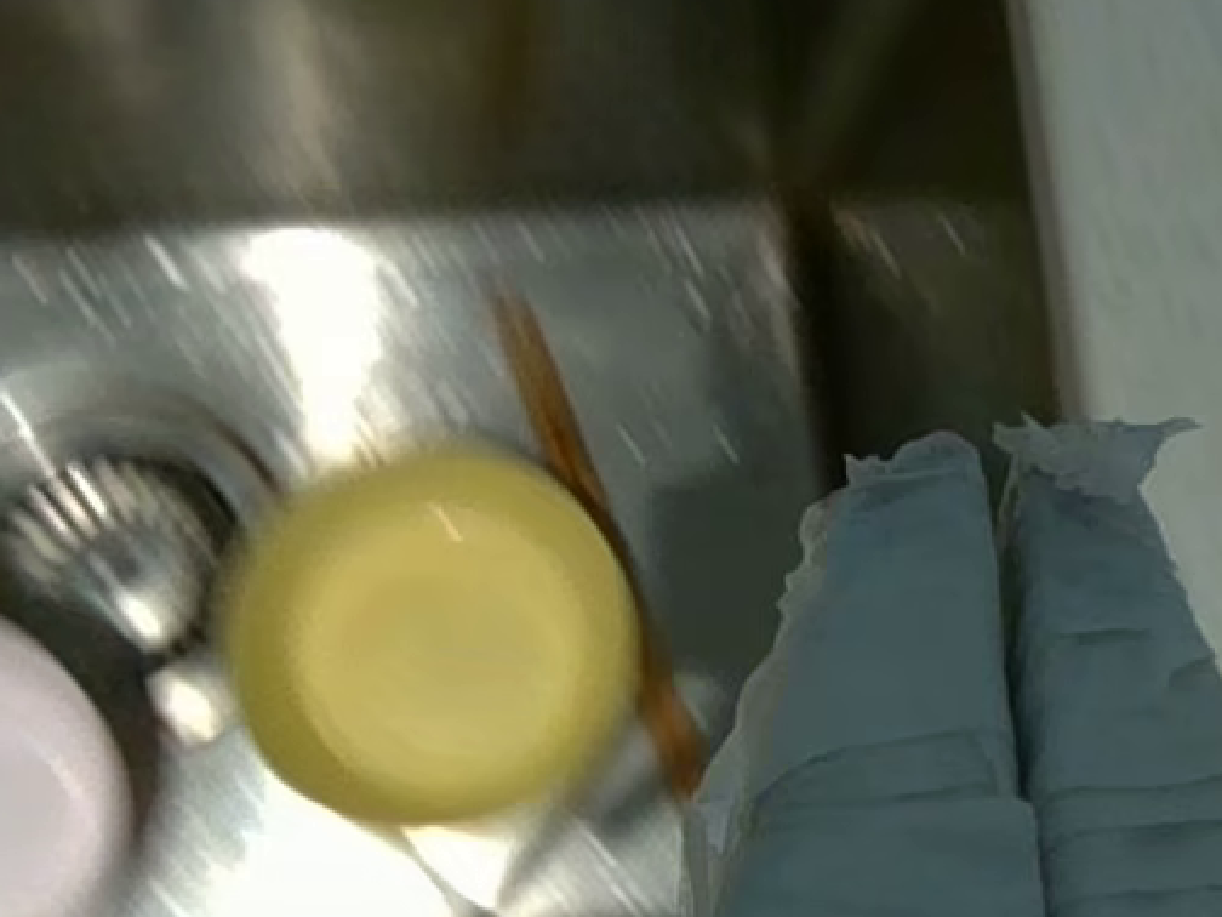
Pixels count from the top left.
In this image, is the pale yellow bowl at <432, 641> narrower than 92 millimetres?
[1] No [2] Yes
[1] No
